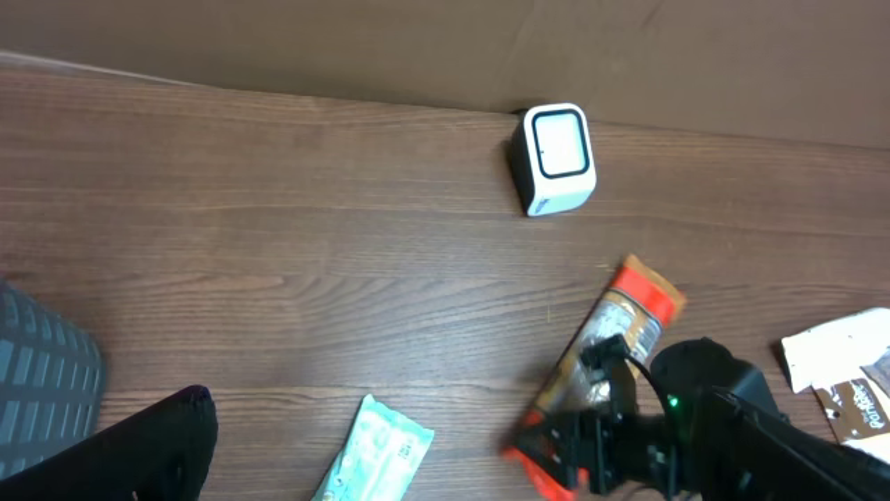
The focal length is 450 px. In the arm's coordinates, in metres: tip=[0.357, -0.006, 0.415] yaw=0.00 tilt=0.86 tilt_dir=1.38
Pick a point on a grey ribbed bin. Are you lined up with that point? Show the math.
Grey ribbed bin: pixel (50, 359)
Spot straight below the gripper: (358, 426)
Error right in the picture ≈ -0.241 m
Error up in the picture ≈ 0.042 m
Picture right, in the arm's axes = (cos(yaw), sin(yaw)) = (cos(0.00), sin(0.00)) = (1.000, 0.000)
Picture up, in the arm's axes = (-sin(yaw), cos(yaw)) = (0.000, 1.000)
Move = error right × picture right + error up × picture up = -0.241 × (1.000, 0.000) + 0.042 × (0.000, 1.000) = (-0.241, 0.042) m
New position = tip + move = (0.357, -0.006) + (-0.241, 0.042) = (0.116, 0.036) m
Distance to move = √((-0.241)² + 0.042²) = 0.245 m
Lined up (within 0.02 m)? 0.245 ≥ 0.02, so no
